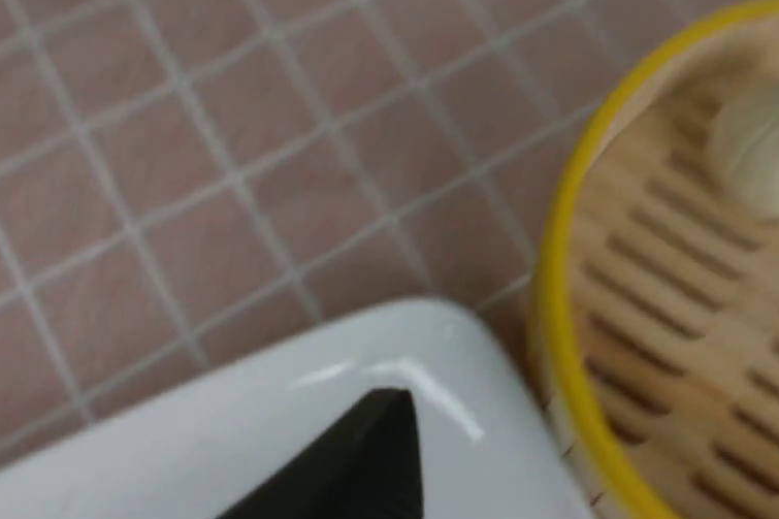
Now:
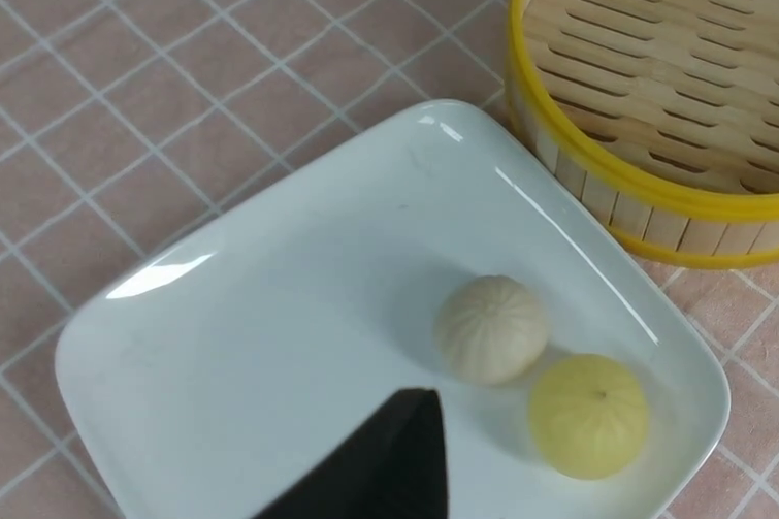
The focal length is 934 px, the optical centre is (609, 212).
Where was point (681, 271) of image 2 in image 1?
out of view
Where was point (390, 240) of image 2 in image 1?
hidden
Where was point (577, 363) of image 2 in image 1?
out of view
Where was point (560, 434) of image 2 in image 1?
out of view
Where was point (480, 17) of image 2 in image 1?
[526, 147]
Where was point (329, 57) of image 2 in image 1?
[307, 174]
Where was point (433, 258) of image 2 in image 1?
out of view
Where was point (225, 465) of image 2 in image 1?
out of view
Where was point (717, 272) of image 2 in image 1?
out of view
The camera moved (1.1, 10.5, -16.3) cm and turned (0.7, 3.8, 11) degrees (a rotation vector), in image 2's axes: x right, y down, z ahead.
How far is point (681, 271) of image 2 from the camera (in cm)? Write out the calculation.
Match in image 1: out of view, so can't triangulate
Estimated depth ~ 49.7 cm
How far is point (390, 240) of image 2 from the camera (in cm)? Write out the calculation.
Match in image 1: hidden, so can't triangulate
Estimated depth ~ 48.1 cm
